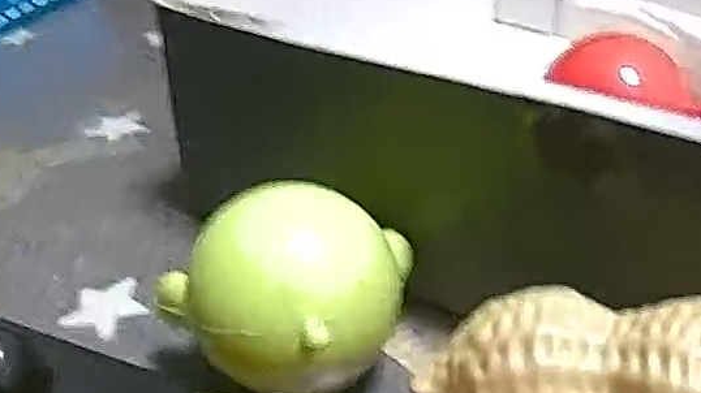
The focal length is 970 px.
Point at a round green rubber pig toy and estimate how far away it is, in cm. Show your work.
Pixel: (289, 292)
Edges: (202, 230), (379, 350)
Apparent span = sqrt((379 - 202)**2 + (350 - 230)**2) = 214 px
Actual span ~ 4.7 cm
Depth = focal length * actual span / apparent span = 970 * 4.7 / 214 = 21.3 cm
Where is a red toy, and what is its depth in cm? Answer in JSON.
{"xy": [609, 63], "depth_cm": 25.8}
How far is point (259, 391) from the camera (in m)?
0.221
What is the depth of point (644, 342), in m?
0.172
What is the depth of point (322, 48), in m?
0.228
